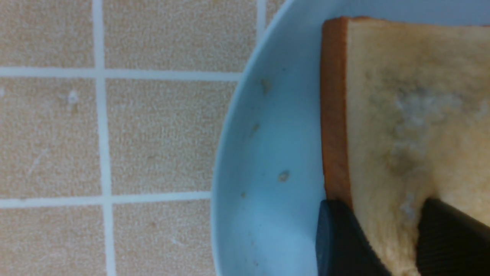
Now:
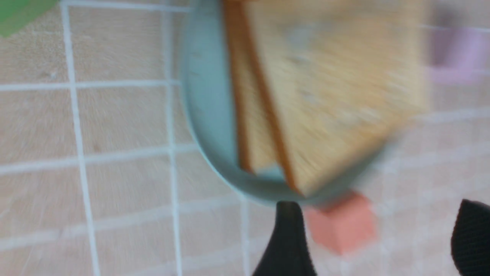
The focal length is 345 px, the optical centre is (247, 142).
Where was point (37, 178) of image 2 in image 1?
out of view
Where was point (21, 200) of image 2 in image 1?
out of view
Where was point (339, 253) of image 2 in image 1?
out of view
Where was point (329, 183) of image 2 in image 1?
out of view
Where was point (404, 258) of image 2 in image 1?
out of view
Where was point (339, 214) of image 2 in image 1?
out of view
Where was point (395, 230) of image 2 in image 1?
out of view
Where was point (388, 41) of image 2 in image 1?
out of view
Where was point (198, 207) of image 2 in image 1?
out of view
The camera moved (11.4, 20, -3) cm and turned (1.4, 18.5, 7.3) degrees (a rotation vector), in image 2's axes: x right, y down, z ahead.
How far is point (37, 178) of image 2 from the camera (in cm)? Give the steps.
Same point in image 1: out of view, so can't triangulate
Depth by eye ≈ 18.6 cm
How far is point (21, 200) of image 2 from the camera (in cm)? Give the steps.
Same point in image 1: out of view, so can't triangulate
Depth by eye ≈ 18.4 cm
